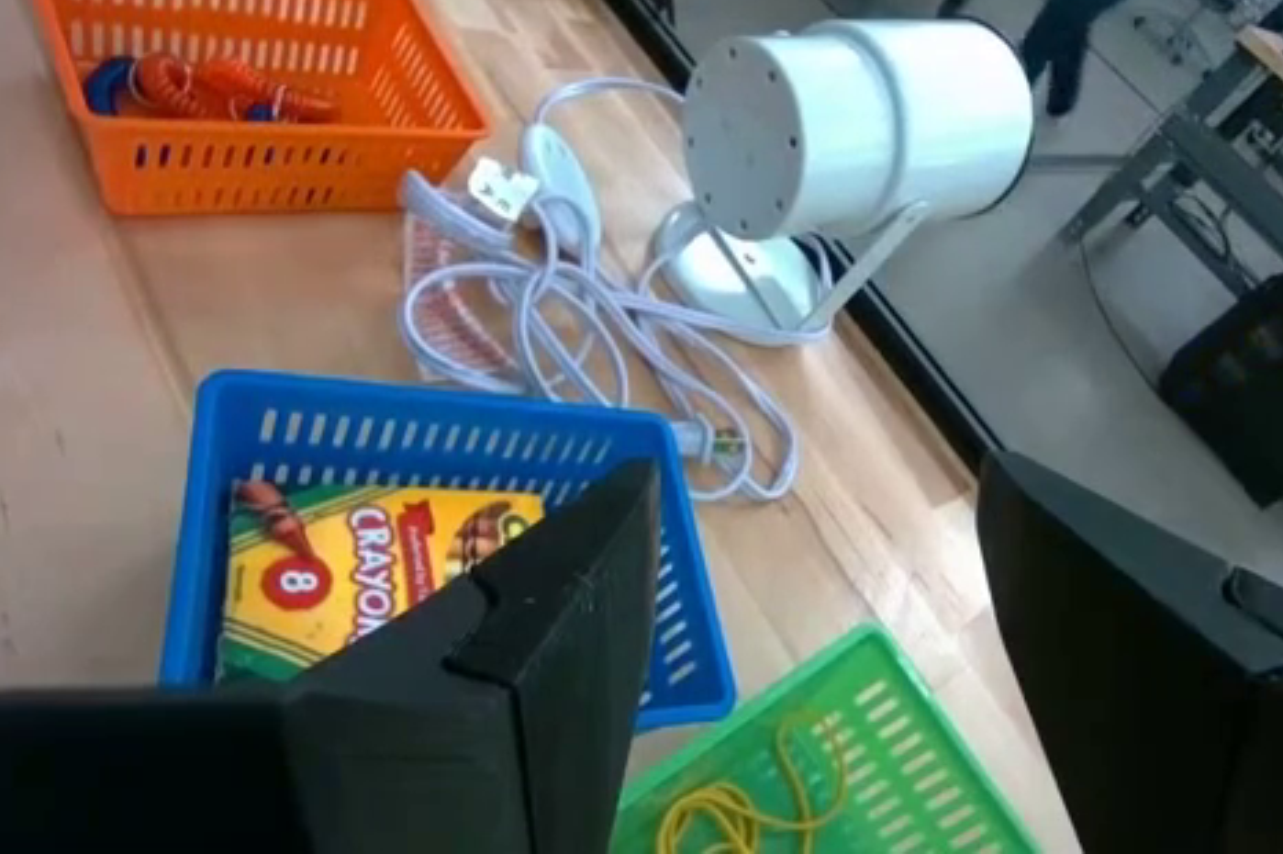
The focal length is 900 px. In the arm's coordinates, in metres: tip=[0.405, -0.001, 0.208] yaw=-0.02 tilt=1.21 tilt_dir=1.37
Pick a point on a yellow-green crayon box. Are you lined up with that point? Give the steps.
Yellow-green crayon box: at (353, 585)
Spot straight below the gripper: below the image
Gap right in the image ≈ -0.056 m
Gap up in the image ≈ 0.075 m
Image right, in the arm's axes = (cos(yaw), sin(yaw)) = (cos(-0.02), sin(-0.02)) = (1.000, -0.020)
Image up, in the arm's axes = (-sin(yaw), cos(yaw)) = (0.020, 1.000)
Move = gap right * image right + gap up * image up = -0.056 * (1.000, -0.020) + 0.075 * (0.020, 1.000) = (-0.054, 0.076) m
Target = tip + move = (0.405, -0.001) + (-0.054, 0.076) = (0.351, 0.075) m
Length of the move = sqrt((-0.054)^2 + 0.076^2) = 0.093 m
Lined up (within 0.02 m)? 0.093 >= 0.02, so no
